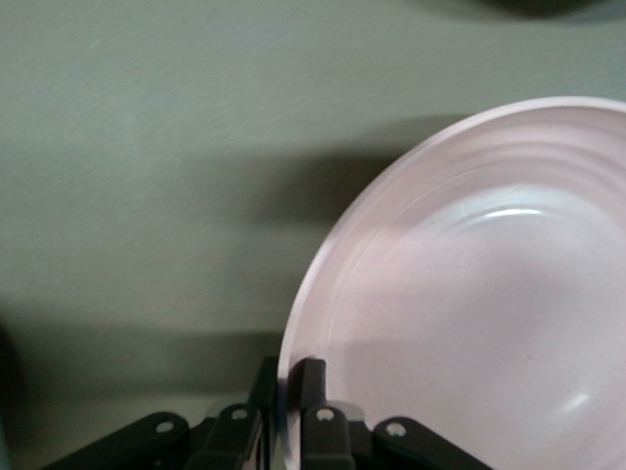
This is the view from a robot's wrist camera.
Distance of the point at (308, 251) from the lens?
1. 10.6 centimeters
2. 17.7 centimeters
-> 2.
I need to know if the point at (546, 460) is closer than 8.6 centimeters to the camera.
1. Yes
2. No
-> 2.
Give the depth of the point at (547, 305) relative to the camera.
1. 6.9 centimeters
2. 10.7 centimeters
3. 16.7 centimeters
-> 3.
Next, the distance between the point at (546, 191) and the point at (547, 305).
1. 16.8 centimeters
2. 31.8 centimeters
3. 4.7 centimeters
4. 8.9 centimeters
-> 3.
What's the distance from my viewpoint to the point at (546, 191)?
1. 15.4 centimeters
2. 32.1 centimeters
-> 1.
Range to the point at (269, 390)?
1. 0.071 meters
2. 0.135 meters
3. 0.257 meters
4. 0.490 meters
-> 2.
